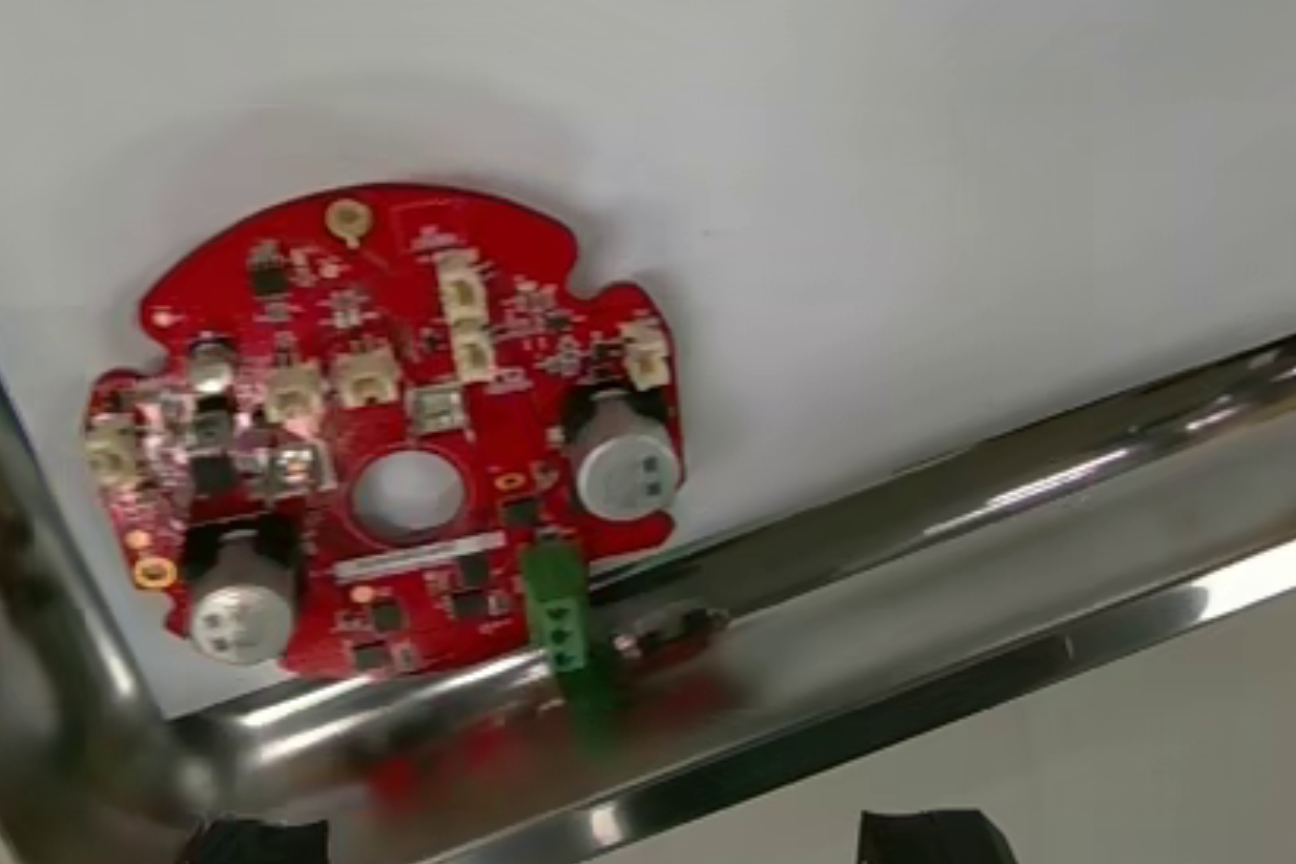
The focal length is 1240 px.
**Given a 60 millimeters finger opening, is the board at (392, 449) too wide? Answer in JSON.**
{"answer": true}

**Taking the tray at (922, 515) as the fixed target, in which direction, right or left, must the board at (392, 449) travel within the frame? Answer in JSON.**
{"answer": "right"}

